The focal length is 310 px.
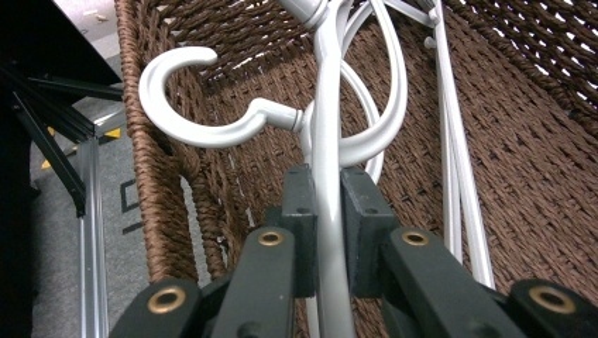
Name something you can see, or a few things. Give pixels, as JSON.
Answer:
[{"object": "held hanger", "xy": [329, 211]}]

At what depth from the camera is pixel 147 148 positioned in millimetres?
131

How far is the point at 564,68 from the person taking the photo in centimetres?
20.9

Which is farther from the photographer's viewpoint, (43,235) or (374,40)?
(43,235)

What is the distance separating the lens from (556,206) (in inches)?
7.53

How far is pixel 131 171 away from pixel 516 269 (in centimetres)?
121.0

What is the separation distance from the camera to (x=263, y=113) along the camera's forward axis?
0.152 m

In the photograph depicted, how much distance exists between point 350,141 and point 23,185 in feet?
4.267

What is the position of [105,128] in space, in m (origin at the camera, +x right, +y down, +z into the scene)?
(-0.800, -0.169, 1.253)

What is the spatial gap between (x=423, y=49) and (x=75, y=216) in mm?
1223

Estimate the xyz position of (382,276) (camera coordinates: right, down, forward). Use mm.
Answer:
(21, 27, 76)

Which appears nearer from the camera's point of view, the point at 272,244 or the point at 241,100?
the point at 272,244

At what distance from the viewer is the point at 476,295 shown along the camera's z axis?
52 millimetres

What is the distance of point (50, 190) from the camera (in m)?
1.130

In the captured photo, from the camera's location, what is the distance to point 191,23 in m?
0.245

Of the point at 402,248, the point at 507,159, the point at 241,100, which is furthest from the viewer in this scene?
the point at 241,100

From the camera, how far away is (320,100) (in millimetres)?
111

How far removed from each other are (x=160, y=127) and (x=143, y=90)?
0.021 m
